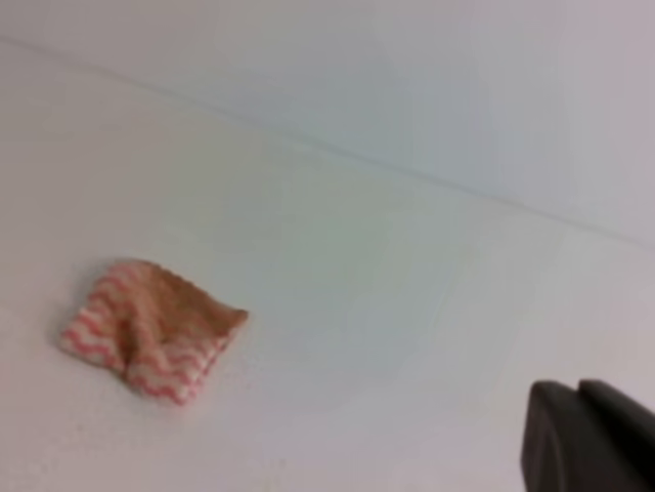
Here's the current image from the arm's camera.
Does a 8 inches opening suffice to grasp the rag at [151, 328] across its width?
Yes
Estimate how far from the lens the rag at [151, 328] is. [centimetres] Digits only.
44.3
